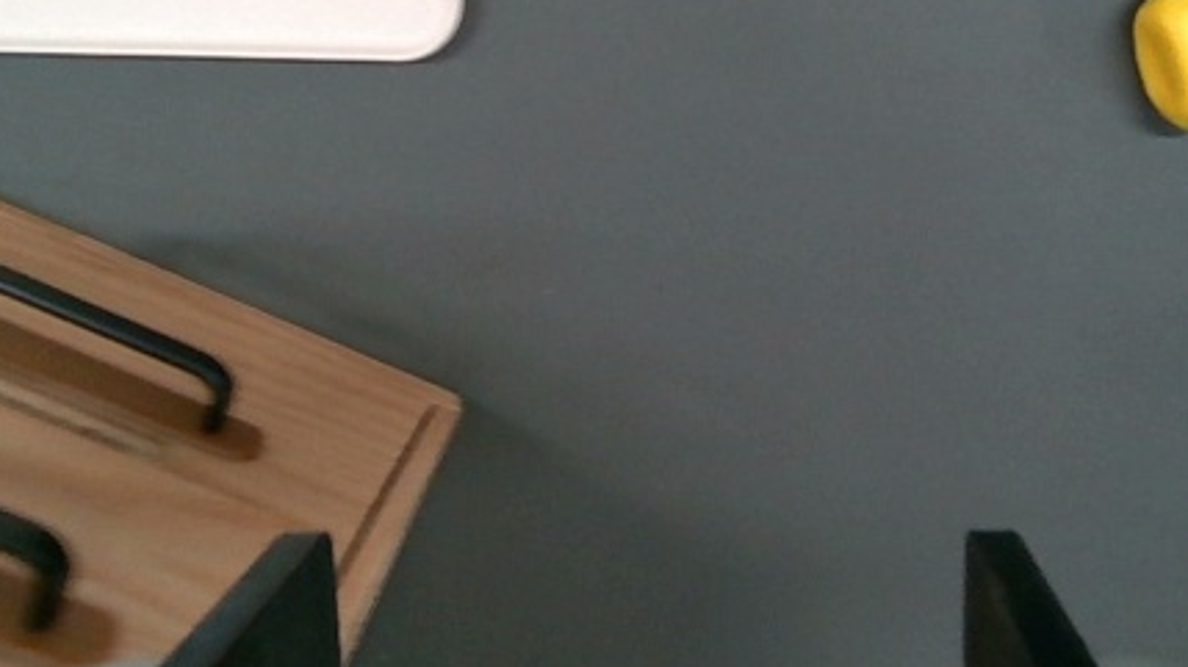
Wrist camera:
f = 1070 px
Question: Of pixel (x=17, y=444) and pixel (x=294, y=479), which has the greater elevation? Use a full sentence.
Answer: Of pixel (x=17, y=444) and pixel (x=294, y=479), pixel (x=17, y=444) is higher.

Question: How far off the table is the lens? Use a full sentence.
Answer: The lens's height over the table is 58.6 cm.

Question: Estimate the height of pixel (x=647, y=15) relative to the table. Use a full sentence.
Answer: Relative to the table, the height of pixel (x=647, y=15) is 0.0 cm.

